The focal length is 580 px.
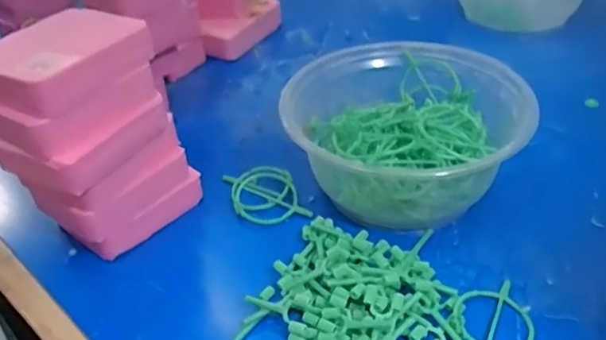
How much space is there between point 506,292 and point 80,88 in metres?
0.222

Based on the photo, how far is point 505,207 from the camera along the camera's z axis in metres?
0.326

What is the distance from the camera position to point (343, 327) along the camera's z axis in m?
0.261

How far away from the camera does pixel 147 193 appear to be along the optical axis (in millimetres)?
317

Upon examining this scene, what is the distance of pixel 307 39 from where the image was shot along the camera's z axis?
0.524 meters

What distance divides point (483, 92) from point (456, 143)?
0.059 m

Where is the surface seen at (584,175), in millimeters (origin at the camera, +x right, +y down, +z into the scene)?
(169, 3, 348)

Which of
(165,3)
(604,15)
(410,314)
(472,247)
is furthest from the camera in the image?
(604,15)

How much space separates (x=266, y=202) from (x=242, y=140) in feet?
0.247

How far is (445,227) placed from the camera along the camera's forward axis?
0.320 metres

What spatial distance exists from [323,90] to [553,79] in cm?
20.0

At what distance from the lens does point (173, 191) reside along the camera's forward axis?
332 mm

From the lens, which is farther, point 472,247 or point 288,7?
point 288,7

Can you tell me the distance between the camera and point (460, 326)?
260 millimetres

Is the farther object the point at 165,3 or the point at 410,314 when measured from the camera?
the point at 165,3

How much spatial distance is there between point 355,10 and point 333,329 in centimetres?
37.6

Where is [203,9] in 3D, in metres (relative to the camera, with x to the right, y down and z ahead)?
(-0.082, -0.133, 0.477)

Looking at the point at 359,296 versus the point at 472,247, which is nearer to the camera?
the point at 359,296

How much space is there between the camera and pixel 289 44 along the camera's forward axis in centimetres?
51.7

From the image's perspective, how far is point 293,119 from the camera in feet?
1.059

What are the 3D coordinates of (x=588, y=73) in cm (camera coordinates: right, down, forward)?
(22.2, -7.5, 44.9)

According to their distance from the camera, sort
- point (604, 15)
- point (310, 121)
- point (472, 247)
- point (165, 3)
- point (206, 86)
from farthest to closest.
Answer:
point (604, 15) > point (206, 86) > point (165, 3) > point (310, 121) > point (472, 247)
